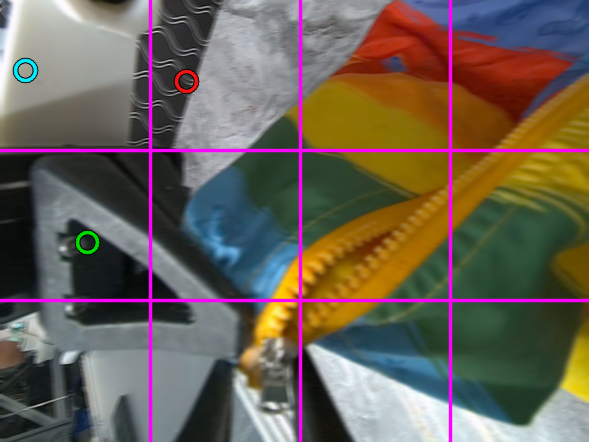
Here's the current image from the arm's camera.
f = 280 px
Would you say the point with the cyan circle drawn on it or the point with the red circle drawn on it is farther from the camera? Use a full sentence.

Given the point with the cyan circle drawn on it and the point with the red circle drawn on it, the farther one from the lens is the point with the red circle drawn on it.

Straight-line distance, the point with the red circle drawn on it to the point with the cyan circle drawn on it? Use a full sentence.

As the crow flies, the point with the red circle drawn on it to the point with the cyan circle drawn on it is 559 millimeters.

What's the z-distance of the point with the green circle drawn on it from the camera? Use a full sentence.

By my estimate, the point with the green circle drawn on it is 88 millimeters from the camera.

